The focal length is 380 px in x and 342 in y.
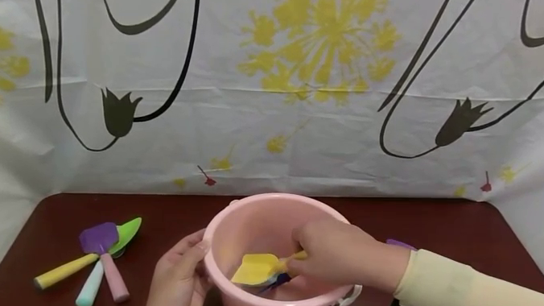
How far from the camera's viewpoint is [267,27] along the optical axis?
58.5 centimetres

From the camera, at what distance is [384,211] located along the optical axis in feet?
2.995

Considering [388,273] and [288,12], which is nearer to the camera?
[388,273]

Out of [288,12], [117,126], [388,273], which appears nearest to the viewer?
[388,273]

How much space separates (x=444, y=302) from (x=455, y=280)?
1.02 inches

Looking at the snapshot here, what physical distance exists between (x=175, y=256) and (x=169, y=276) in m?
0.045

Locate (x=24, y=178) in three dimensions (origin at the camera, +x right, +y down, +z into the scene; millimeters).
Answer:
(-480, 55, 726)

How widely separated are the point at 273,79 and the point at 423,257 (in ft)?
1.272

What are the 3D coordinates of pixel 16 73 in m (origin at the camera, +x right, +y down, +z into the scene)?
(-0.393, -0.134, 0.592)

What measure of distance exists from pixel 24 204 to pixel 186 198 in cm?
31.7

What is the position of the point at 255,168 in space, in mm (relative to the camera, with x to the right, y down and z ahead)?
(-35, 36, 778)

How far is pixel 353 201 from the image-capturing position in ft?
2.951

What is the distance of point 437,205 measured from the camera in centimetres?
89.9

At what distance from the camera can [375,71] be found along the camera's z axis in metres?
0.647

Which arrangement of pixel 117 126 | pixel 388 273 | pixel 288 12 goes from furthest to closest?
1. pixel 117 126
2. pixel 288 12
3. pixel 388 273

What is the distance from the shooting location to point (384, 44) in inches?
24.40

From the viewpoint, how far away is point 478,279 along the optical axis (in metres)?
0.365

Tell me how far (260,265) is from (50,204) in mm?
503

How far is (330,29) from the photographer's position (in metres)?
0.599

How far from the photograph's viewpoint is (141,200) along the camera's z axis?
2.721 ft

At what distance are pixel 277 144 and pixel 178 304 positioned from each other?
38.4 centimetres
